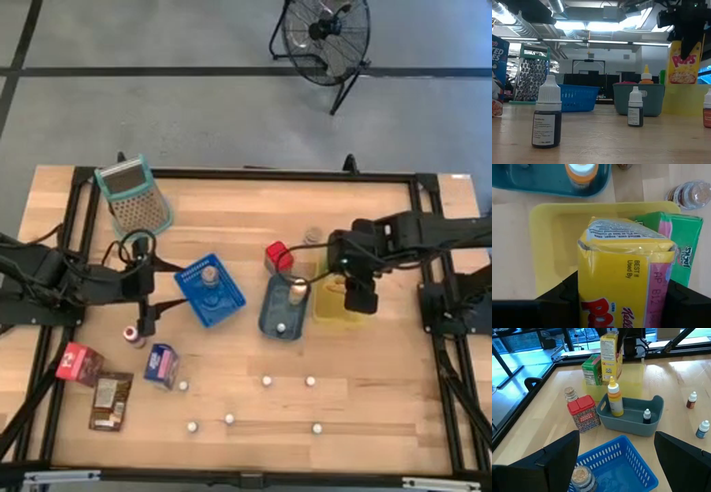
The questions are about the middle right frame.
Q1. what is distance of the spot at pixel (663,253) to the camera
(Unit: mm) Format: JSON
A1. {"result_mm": 61}

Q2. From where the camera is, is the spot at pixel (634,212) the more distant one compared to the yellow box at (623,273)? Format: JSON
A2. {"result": true}

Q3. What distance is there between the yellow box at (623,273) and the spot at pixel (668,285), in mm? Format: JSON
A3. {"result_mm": 26}

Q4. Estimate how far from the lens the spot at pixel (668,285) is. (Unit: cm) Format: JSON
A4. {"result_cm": 7.1}

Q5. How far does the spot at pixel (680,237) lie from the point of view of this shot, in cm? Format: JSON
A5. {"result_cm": 12.9}

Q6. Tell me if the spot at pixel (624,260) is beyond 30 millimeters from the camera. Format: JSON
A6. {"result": true}

